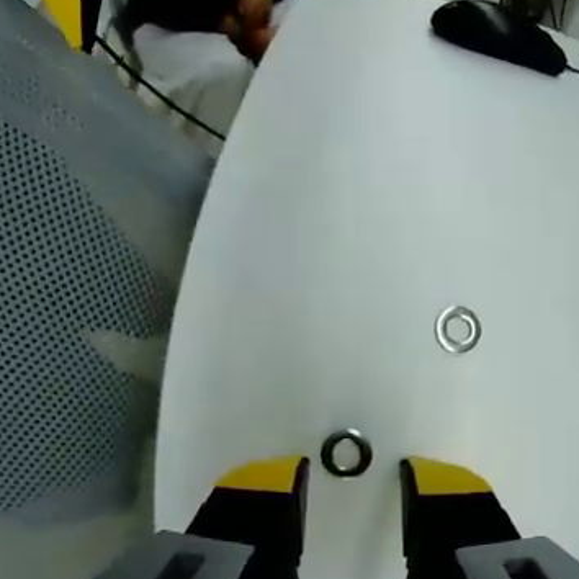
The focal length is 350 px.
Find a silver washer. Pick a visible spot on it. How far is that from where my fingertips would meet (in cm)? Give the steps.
Where the fingertips would meet: pixel (350, 469), depth ~ 12.5 cm
Silver washer: pixel (455, 311), depth ~ 13.7 cm
Forward = object depth - fingertip depth = 13.7 - 12.5 = 1.2 cm
Right of the fingertips ~ 4.3 cm
Down from the fingertips ~ -6.1 cm
Distance = sqrt(forward**2 + right**2 + down**2) = sqrt(1.2**2 + 4.3**2 + (-6.1)**2) = 7.6 cm
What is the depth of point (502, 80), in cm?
17.9
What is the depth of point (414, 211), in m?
0.150
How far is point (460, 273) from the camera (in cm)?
14.1
